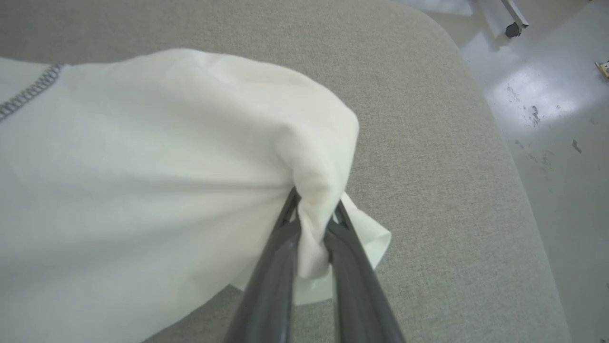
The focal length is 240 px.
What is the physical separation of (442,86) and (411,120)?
6.7cm

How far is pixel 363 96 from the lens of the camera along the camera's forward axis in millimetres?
185

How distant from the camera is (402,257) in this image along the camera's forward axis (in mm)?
150

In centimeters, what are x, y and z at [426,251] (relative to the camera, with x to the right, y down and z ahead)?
(8.3, 5.4, 15.5)

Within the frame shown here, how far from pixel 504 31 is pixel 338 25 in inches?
48.01

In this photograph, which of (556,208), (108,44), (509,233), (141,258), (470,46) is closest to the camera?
(141,258)

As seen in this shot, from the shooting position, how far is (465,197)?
0.587 ft

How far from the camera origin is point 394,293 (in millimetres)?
142

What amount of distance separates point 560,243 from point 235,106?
0.979m

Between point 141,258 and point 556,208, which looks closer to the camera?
point 141,258

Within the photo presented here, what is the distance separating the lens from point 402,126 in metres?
0.187

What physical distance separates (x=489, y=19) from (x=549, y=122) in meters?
0.506

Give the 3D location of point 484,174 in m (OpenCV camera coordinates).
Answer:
(0.153, 0.003, 0.193)

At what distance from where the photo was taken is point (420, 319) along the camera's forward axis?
14.1 cm

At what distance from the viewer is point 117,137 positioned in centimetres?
12.6

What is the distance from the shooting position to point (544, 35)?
102.9 cm

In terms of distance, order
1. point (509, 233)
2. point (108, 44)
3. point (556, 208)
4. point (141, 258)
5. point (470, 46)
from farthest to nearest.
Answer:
point (470, 46) > point (556, 208) > point (509, 233) > point (108, 44) > point (141, 258)

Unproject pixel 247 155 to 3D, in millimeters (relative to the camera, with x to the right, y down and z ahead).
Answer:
(-30, -9, 126)

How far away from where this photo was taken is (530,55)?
0.936 m

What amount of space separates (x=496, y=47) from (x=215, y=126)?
1.226 m

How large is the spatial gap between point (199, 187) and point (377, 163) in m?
0.118

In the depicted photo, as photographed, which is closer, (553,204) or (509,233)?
(509,233)
